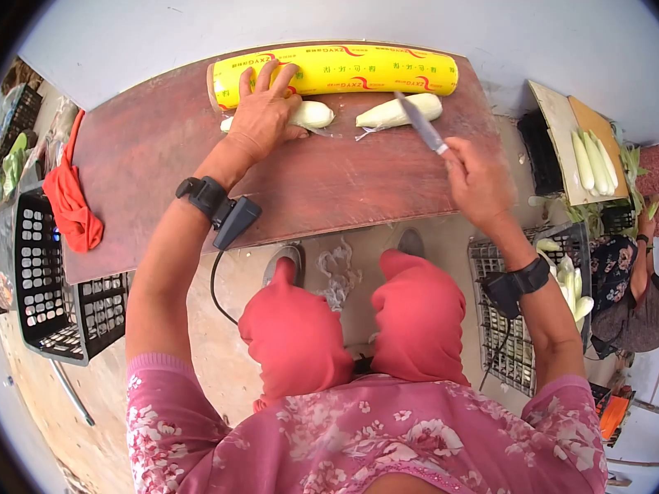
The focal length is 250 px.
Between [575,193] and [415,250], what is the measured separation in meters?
0.542

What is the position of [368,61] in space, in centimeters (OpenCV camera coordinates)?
(5.3, -28.6, 30.8)

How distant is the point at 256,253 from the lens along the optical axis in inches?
25.45

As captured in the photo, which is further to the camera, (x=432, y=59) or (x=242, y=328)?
(x=432, y=59)

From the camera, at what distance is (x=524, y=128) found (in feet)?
2.499

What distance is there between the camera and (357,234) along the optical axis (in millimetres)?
677

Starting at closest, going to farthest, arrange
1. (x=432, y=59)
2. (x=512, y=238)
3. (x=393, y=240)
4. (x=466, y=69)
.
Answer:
(x=512, y=238) → (x=432, y=59) → (x=466, y=69) → (x=393, y=240)

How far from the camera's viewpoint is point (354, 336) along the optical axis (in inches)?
25.95

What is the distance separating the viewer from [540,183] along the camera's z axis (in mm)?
757

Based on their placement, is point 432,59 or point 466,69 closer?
point 432,59

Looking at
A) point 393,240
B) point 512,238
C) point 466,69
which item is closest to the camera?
point 512,238

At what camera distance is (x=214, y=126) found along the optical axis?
35.6 cm

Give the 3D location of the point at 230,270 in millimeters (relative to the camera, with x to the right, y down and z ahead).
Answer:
(-269, 61, 646)

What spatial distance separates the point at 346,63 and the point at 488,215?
295mm

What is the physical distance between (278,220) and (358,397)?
265 millimetres

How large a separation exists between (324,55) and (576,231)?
2.844 feet

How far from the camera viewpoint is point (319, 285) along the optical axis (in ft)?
2.170

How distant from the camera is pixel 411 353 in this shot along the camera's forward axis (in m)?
0.263

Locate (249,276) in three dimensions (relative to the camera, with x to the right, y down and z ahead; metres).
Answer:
(-0.212, 0.078, 0.647)

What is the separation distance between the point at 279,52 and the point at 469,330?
2.962 ft

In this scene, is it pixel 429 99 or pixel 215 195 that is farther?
pixel 429 99

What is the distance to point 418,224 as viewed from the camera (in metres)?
0.703

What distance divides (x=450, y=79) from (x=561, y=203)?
101.9 cm
